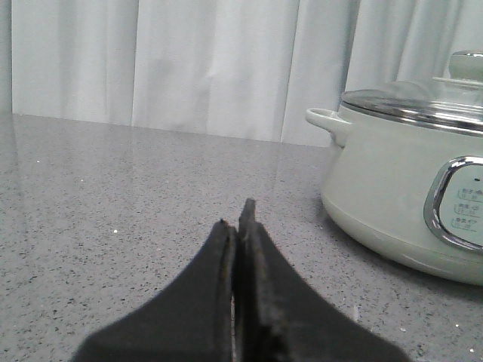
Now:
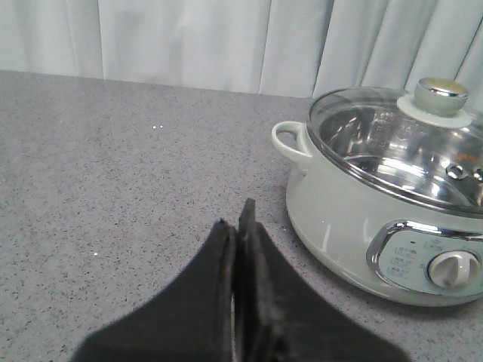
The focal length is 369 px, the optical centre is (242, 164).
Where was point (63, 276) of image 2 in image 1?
[76, 244]
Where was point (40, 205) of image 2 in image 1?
[59, 195]
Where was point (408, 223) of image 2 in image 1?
[470, 159]
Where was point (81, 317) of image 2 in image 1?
[93, 276]
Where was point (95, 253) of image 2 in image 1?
[114, 230]
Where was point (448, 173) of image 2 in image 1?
out of view
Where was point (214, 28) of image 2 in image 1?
[239, 78]
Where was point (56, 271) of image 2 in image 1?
[69, 240]
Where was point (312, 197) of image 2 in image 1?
[353, 165]
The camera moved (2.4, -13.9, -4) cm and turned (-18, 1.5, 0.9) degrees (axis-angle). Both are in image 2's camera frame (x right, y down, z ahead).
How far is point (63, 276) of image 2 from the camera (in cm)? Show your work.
In image 1: (76, 244)
Lens distortion: small
Corrected for the turn = (76, 244) rotated by (18, -1.5, -0.9) degrees = (68, 130)
Disparity in y = 130 - 276 = -146 px
Pixels from centre = 130 - 164 = -34 px
Depth = (focal length * move down - pixels from centre * move ahead) / disparity = (369 * (-13.9) - (-34) * (-4)) / (-146) = (-5129.1 - 136) / (-146) = -5265.1 / (-146) = 36.1 cm
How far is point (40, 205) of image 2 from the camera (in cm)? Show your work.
In image 1: (59, 195)
Lens distortion: small
Corrected for the turn = (59, 195) rotated by (18, -1.5, -0.9) degrees = (42, 80)
Disparity in y = 80 - 205 = -125 px
Pixels from centre = 80 - 164 = -84 px
Depth = (focal length * move down - pixels from centre * move ahead) / disparity = (369 * (-13.9) - (-84) * (-4)) / (-125) = (-5129.1 - 336) / (-125) = -5465.1 / (-125) = 43.7 cm
